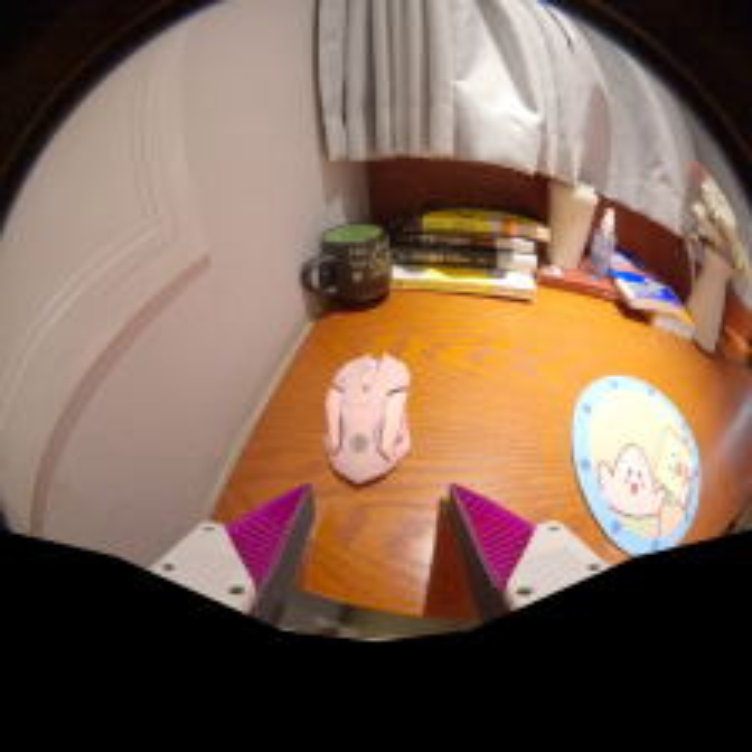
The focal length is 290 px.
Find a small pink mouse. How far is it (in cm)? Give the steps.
Position in the image: (367, 424)
Opposite edges: (327, 419), (404, 419)
Apparent span = 404 - 327 = 77 px
Physical span ≈ 6.1 cm
Distance = focal length · physical span / apparent span = 290 · 6.1 / 77 = 23.0 cm
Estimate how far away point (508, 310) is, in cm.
36.3
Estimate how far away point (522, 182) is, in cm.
41.1
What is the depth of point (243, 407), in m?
0.26
